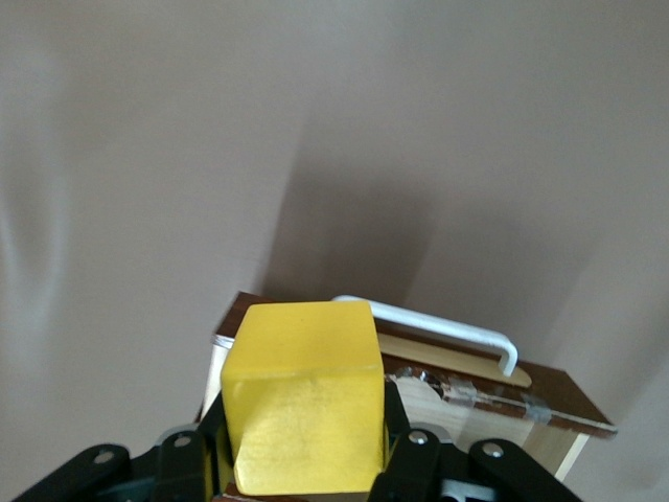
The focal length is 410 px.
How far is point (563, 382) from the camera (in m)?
0.363
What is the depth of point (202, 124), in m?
0.417
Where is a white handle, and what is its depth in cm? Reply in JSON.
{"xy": [488, 339], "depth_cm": 32.9}
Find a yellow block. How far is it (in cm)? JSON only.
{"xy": [303, 371], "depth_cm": 12.2}
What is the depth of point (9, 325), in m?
0.511
